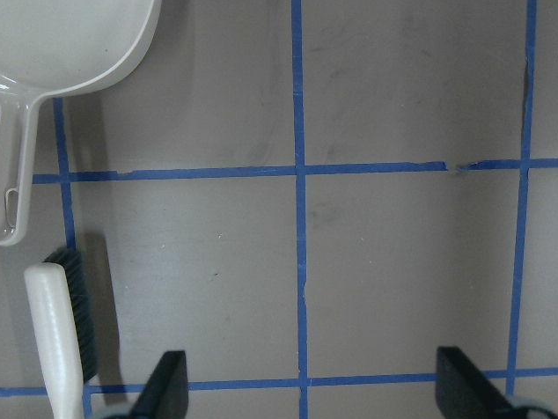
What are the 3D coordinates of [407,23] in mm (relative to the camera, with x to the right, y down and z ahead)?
(130, -187, 411)

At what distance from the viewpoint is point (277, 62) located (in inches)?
16.30

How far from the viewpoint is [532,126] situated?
428 millimetres

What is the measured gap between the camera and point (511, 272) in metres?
0.452

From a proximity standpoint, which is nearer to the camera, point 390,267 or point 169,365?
point 169,365

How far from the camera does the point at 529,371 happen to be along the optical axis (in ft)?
1.540

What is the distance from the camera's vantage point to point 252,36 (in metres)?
0.410

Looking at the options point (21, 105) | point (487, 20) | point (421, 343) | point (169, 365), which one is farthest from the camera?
point (421, 343)

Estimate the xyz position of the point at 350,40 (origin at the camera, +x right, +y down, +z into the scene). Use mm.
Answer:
(72, -170, 412)

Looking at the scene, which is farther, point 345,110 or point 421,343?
point 421,343

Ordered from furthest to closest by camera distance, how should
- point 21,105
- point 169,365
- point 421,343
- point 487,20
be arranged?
point 421,343, point 487,20, point 21,105, point 169,365

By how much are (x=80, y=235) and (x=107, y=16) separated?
225 millimetres

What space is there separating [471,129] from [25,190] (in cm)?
43.0

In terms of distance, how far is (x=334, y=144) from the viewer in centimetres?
42.7

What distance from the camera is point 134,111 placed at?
0.418 metres

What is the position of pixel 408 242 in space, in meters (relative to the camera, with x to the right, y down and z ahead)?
(0.141, 0.036, 0.444)

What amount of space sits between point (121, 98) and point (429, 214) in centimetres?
34.4

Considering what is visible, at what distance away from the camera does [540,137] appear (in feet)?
1.411

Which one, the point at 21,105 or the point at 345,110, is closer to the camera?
the point at 21,105

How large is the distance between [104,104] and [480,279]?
443 millimetres

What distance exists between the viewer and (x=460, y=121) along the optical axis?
0.426m

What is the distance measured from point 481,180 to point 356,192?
135 millimetres

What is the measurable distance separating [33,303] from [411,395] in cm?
41.5
